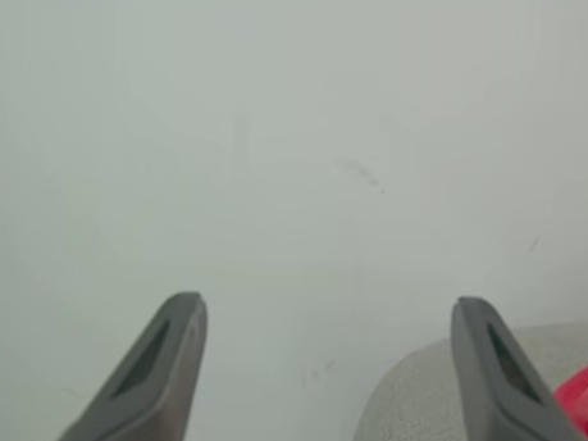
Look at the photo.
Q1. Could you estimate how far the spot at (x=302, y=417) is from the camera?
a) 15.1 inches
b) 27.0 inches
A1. b

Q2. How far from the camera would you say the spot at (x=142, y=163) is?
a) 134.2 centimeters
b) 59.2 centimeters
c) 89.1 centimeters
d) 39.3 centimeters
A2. b

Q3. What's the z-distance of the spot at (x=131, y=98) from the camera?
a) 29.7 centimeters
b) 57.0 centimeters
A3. b

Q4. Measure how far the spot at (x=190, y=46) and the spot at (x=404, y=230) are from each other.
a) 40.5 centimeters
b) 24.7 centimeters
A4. b

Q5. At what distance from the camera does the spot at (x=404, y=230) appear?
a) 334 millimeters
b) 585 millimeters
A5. b

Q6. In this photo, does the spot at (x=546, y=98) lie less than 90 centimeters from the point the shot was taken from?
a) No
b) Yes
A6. b

